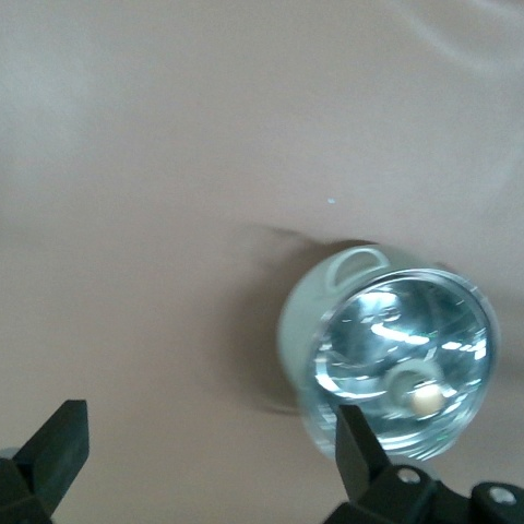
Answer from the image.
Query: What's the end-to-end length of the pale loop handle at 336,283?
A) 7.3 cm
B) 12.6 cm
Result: A) 7.3 cm
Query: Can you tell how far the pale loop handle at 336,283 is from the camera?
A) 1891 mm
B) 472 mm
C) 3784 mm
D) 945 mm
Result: B) 472 mm
